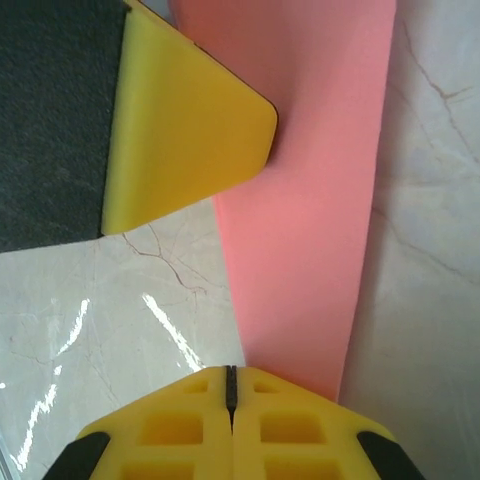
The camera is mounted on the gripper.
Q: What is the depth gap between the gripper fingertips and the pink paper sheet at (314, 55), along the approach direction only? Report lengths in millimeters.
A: 20 mm
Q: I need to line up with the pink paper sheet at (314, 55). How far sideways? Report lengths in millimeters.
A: 16 mm right
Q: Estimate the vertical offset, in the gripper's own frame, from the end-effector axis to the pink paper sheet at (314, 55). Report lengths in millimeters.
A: 71 mm up
